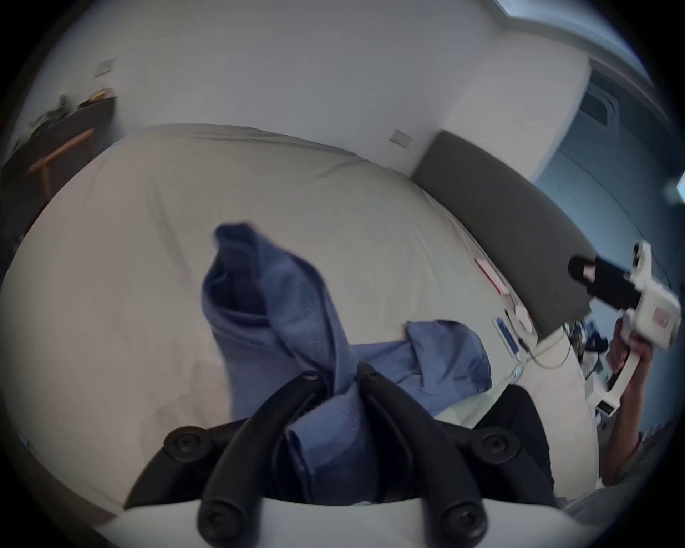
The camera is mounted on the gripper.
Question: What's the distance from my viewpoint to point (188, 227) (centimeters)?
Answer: 32.4 cm

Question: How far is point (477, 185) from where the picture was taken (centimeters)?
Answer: 98.2 cm

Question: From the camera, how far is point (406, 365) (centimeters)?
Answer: 28.9 cm

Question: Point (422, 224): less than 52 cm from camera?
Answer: No

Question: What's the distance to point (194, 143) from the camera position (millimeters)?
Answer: 577 mm

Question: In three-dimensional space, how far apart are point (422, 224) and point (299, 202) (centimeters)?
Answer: 55.1 cm

